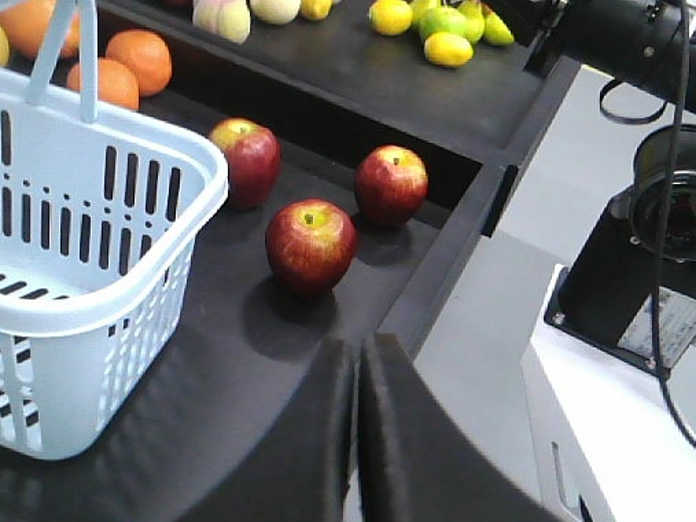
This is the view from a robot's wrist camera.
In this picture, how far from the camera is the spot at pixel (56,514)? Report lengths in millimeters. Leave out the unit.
398
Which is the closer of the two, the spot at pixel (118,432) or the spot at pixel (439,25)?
spot at pixel (118,432)
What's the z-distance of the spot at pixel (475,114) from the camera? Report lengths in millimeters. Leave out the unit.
973
